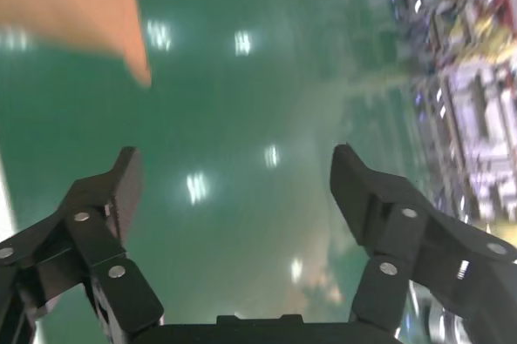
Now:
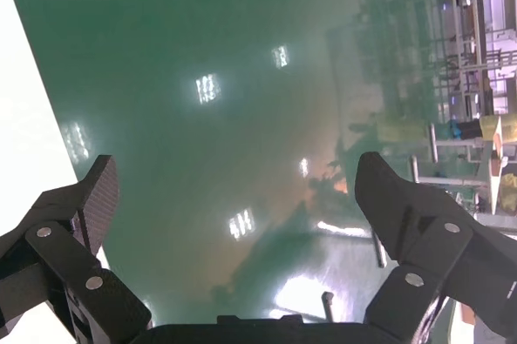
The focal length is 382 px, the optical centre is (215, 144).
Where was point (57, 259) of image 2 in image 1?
on the gripper
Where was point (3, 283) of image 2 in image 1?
on the gripper
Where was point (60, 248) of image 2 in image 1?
on the gripper
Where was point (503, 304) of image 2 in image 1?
on the gripper
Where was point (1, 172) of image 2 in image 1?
out of view
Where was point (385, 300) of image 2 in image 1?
on the gripper
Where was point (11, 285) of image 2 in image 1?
on the gripper
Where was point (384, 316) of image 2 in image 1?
on the gripper
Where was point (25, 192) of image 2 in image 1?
out of view
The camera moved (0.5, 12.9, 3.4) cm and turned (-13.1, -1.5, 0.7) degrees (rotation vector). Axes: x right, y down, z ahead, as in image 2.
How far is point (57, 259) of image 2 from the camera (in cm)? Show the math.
In image 1: it moves with the camera, so can't triangulate
Estimated depth ≈ 8.8 cm
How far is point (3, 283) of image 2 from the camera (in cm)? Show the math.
In image 1: it moves with the camera, so can't triangulate
Estimated depth ≈ 8.9 cm
